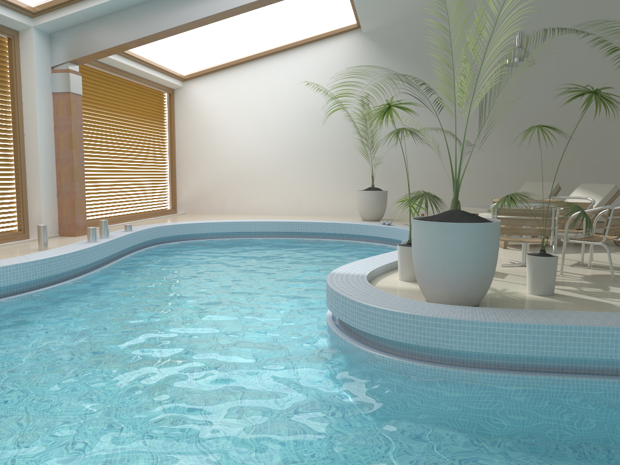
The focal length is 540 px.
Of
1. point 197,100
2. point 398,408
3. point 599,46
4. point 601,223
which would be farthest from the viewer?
point 197,100

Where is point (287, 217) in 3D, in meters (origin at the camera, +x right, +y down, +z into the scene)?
(-0.50, -0.34, 12.21)

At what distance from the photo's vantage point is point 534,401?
2.95 m

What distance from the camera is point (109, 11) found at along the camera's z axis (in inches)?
307

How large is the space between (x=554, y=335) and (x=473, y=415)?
0.88 metres

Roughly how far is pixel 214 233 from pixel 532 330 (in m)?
7.69

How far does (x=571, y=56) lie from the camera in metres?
11.4

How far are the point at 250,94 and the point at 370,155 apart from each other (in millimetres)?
3461

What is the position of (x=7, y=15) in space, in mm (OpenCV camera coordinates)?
(-4050, -2907, 7191)

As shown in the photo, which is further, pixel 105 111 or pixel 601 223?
pixel 105 111

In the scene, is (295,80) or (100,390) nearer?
(100,390)

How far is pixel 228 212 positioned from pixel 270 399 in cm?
1034

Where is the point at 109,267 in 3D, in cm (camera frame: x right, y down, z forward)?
(-266, 46, 712)

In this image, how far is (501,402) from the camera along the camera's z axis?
2.94m

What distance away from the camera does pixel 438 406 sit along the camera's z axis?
2886 mm

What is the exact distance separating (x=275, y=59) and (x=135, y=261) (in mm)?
6814

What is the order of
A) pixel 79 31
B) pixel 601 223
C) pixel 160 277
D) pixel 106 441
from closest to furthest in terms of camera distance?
pixel 106 441
pixel 160 277
pixel 601 223
pixel 79 31

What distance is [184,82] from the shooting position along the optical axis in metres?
12.9

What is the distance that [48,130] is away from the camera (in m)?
8.06

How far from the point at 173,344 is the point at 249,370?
81 cm

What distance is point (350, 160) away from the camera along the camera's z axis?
12415 mm

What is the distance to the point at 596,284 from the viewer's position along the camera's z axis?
488cm
